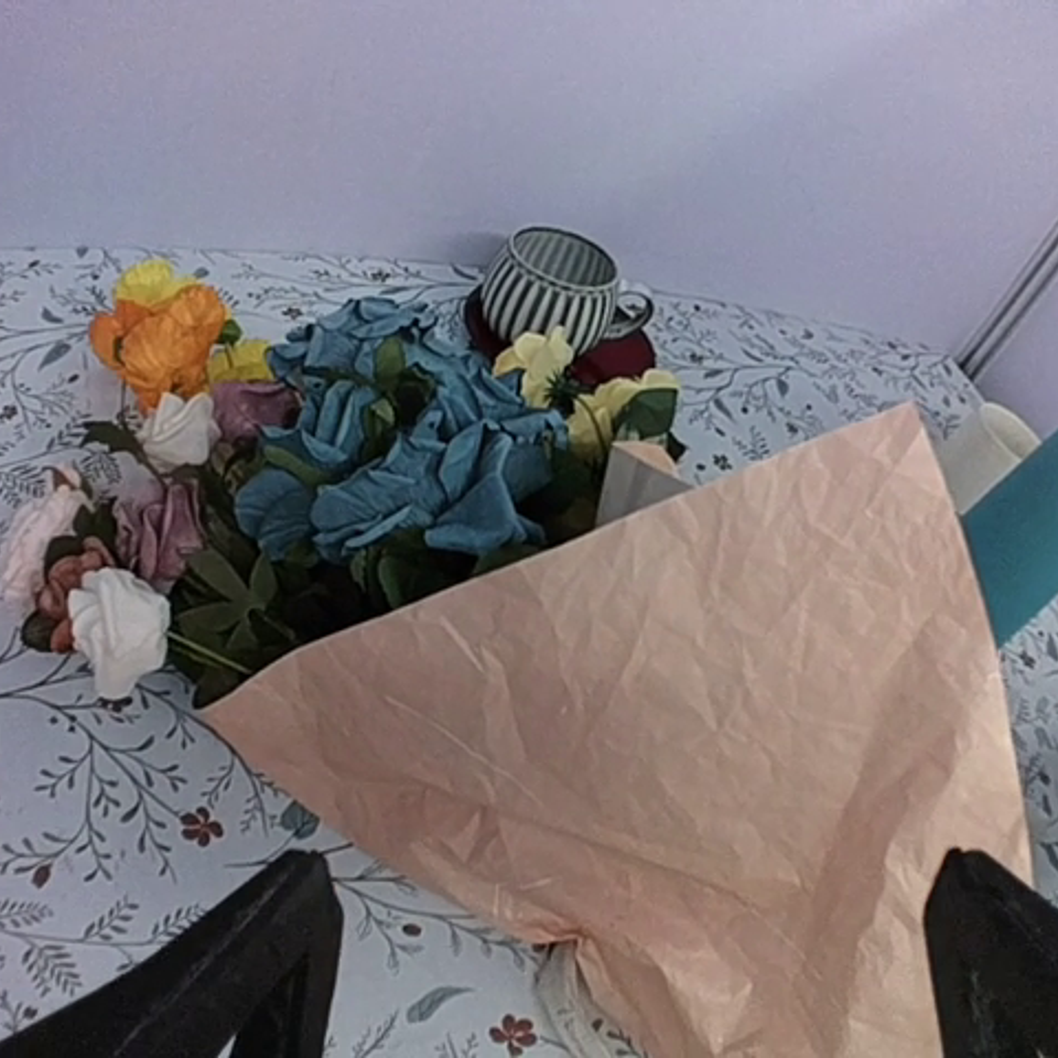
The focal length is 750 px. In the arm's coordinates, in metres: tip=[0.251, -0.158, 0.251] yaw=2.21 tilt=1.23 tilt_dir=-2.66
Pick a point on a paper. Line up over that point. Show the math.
Paper: at (693, 743)
Where the gripper would land: (405, 1013)
Offset right in the picture ≈ 0.051 m
Offset up in the picture ≈ 0.069 m
Picture right, in the arm's axes = (cos(yaw), sin(yaw)) = (cos(2.21), sin(2.21)) = (-0.597, 0.803)
Picture up, in the arm's axes = (-sin(yaw), cos(yaw)) = (-0.803, -0.597)
Move = offset right × picture right + offset up × picture up = 0.051 × (-0.597, 0.803) + 0.069 × (-0.803, -0.597) = (-0.086, 0.000) m
Target = tip + move = (0.251, -0.158) + (-0.086, 0.000) = (0.165, -0.158) m
Length of the move = √((-0.086)² + 0.000²) = 0.086 m
Already lined up (within 0.02 m)? 0.086 ≥ 0.02, so no
